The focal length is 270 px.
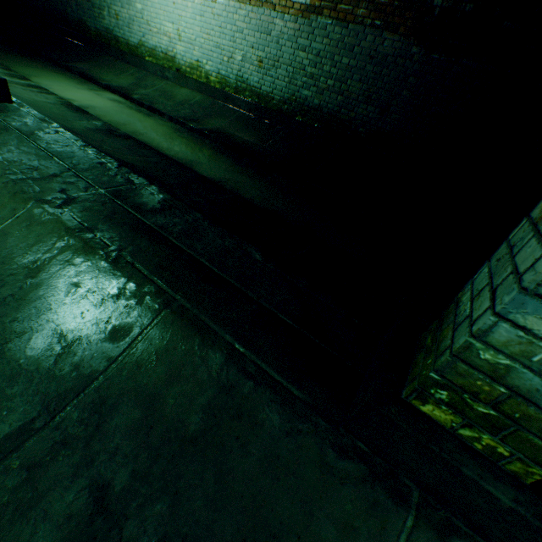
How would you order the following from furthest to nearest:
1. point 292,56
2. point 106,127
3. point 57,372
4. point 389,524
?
point 292,56
point 106,127
point 57,372
point 389,524

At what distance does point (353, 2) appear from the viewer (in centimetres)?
448

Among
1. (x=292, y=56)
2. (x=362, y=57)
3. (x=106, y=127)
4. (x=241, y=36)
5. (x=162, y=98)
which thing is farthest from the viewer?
(x=162, y=98)

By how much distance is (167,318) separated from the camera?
4.30 feet

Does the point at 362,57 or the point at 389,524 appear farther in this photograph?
the point at 362,57

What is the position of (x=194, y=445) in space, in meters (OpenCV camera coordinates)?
(-0.30, 0.68, 1.06)

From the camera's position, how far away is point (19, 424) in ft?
3.53

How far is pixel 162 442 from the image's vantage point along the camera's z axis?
1.06 m

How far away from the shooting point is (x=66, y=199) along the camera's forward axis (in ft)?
6.05

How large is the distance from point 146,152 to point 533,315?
14.2 feet

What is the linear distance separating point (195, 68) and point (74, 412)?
7.96 meters

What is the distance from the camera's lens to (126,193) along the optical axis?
2104 millimetres

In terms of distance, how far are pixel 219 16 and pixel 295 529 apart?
812 centimetres

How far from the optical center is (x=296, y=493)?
969 millimetres

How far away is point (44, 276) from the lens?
1.47m

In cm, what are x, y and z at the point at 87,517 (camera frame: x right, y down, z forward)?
(-63, 85, 93)

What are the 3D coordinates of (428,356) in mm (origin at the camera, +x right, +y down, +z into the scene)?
(589, 319, 1016)

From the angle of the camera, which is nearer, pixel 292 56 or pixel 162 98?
pixel 292 56

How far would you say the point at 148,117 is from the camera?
5.70m

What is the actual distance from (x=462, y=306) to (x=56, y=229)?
6.95 ft

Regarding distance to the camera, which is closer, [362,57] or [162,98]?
[362,57]

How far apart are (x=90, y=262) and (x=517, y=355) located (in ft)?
6.07

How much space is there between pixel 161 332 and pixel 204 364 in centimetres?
27
